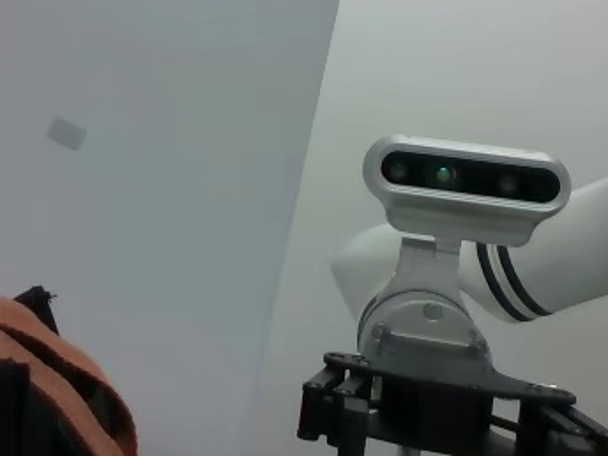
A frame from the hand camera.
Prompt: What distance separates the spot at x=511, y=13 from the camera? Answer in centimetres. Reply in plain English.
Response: That's 198.0 centimeters.

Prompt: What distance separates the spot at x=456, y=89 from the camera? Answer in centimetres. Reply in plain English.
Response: That's 198.7 centimeters.

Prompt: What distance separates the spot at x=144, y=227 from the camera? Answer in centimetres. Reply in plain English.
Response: That's 91.3 centimeters.

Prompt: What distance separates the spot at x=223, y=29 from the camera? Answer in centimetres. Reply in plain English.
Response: That's 91.3 centimeters.

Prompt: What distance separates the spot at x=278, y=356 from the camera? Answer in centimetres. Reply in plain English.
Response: That's 201.3 centimeters.

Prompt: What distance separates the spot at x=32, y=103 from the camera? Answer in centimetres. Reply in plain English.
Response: That's 90.4 centimeters.

